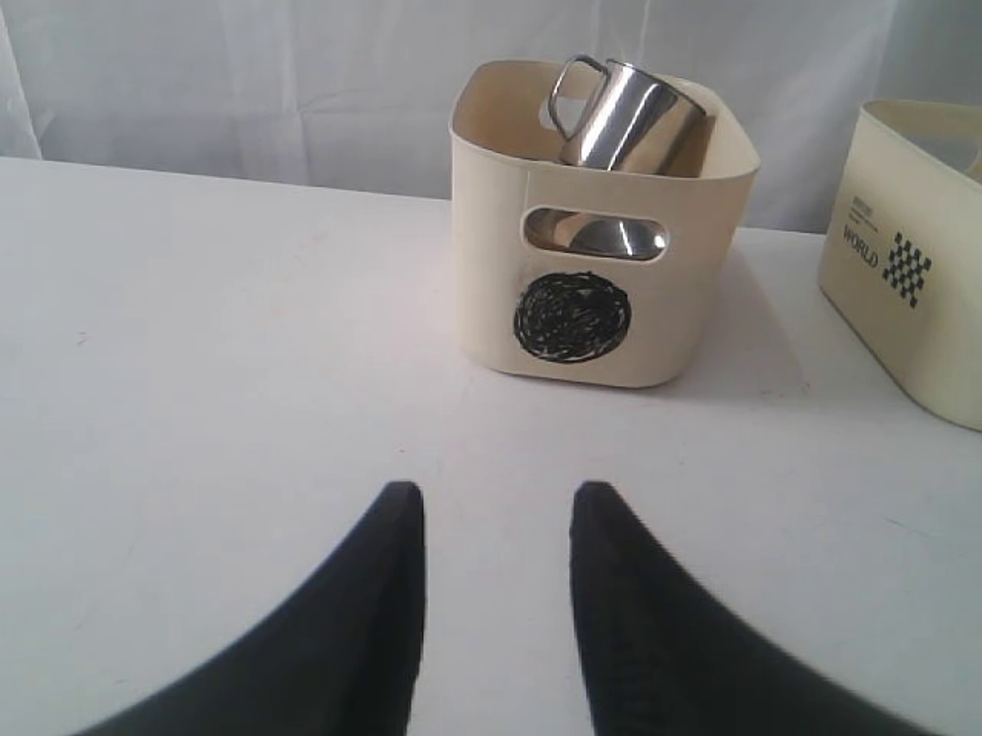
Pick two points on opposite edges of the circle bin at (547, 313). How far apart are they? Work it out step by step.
Physical span ~ 15.7 cm
Edge pixels: (452, 209), (730, 242)
Span in the image = sqrt((730 - 452)**2 + (242 - 209)**2) = 280 px
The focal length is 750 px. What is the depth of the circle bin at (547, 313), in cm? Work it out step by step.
Distance = focal length * physical span / span in the image = 750 * 15.7 / 280 = 42.1 cm
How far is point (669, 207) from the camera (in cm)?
39.2
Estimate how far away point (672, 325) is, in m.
0.444
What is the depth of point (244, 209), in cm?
66.2
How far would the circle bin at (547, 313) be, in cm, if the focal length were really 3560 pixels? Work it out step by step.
Distance = focal length * physical span / span in the image = 3560 * 15.7 / 280 = 199.6 cm
